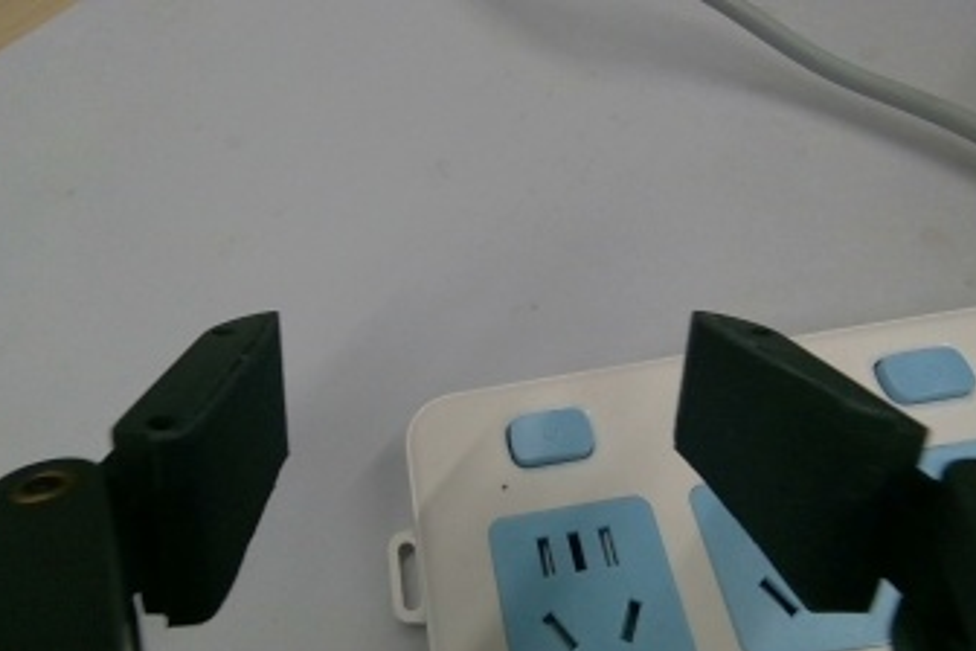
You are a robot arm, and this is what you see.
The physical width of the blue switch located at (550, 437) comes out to 1 cm.
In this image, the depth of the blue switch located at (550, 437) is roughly 14 cm.
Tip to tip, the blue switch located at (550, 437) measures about 2 cm.
